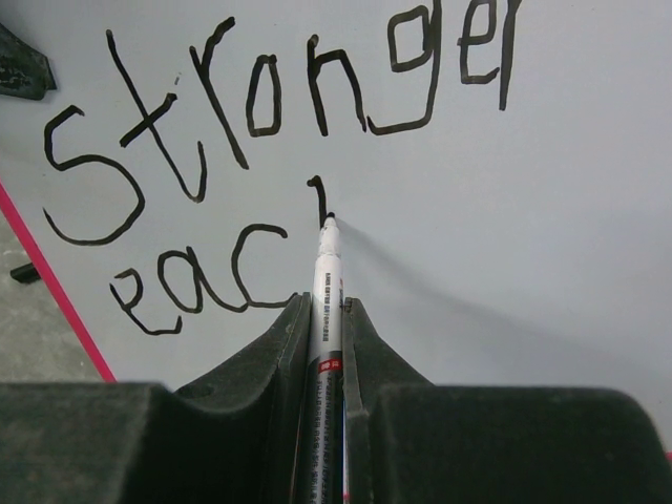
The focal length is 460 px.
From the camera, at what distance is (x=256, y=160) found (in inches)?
6.87

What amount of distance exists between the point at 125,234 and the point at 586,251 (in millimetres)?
194

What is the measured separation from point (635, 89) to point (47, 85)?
0.684ft

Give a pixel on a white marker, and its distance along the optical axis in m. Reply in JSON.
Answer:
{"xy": [328, 264], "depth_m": 0.157}

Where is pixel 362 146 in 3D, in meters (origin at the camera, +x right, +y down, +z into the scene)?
(0.010, -0.039, 0.170)

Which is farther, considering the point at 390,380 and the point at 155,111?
the point at 155,111

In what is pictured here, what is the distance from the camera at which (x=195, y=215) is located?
187 mm

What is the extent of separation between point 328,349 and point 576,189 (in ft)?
0.40

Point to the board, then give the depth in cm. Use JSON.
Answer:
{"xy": [575, 210], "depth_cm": 18.0}

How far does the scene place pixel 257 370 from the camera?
0.09m

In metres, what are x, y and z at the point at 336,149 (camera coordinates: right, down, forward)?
(0.000, -0.038, 0.171)

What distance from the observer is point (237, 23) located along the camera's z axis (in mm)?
151

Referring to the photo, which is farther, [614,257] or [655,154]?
[614,257]

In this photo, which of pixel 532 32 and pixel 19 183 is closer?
pixel 532 32

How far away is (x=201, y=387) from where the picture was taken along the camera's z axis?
0.08 metres

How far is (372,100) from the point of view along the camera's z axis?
0.16 m

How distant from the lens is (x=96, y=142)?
0.565 ft

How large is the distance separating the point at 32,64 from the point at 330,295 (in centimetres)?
12.9

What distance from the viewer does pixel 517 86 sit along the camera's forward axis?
15.7 cm
